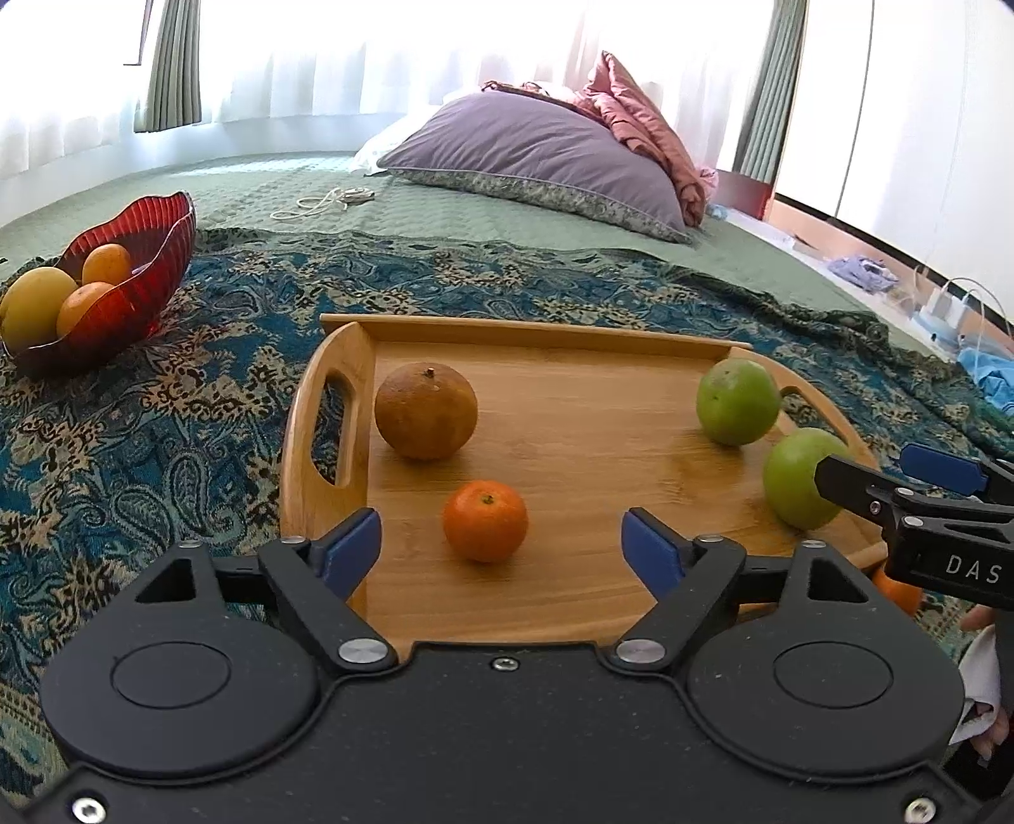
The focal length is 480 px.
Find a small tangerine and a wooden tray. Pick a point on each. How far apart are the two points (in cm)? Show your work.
Small tangerine: pixel (485, 520), depth ≈ 18.2 cm
Wooden tray: pixel (571, 590), depth ≈ 18.9 cm
Gap in the image plane ≈ 4.9 cm
Depth gap = 18.9 - 18.2 = 0.7 cm
Straight-line distance = √(gap in the image plane² + depth gap²) = √(4.9² + 0.7²) = 4.9 cm
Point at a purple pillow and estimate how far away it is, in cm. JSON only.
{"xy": [539, 159], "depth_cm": 87.5}
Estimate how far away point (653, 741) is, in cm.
4.3
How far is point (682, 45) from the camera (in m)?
1.292
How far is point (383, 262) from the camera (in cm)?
48.5
